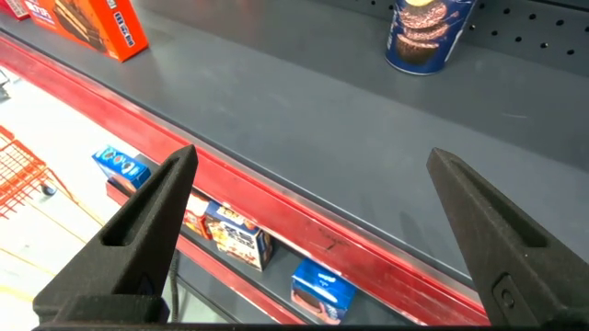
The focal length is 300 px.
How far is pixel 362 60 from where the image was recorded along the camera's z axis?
0.36m

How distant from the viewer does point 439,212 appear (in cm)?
23.9

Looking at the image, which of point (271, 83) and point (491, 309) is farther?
point (271, 83)

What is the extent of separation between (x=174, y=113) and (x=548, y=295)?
297 mm

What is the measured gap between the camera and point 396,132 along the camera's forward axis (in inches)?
11.41

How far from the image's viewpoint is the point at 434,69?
340 mm

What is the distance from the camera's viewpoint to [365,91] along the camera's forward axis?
323 mm

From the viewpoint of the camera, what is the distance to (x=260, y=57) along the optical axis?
0.35 m

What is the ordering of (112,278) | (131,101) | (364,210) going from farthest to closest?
(131,101) > (364,210) > (112,278)

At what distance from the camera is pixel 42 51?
36.1 centimetres

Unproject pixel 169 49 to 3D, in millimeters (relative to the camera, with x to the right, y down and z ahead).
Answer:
(-148, -137, 360)

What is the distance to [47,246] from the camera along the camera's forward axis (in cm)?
115.6

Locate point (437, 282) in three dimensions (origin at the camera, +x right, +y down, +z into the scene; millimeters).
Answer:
(103, 86, 216)

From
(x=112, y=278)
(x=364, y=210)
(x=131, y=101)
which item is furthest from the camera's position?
(x=131, y=101)

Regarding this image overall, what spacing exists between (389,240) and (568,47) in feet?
1.01

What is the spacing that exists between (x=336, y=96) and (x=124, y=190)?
0.57m

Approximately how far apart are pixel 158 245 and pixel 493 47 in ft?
1.40

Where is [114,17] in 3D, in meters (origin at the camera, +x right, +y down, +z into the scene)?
(-0.188, -0.153, 0.314)

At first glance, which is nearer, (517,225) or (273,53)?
(517,225)

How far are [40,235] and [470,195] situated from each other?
1544 millimetres

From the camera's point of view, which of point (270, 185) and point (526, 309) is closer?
point (526, 309)

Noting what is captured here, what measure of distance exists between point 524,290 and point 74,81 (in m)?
0.42

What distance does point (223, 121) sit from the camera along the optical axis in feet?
0.95
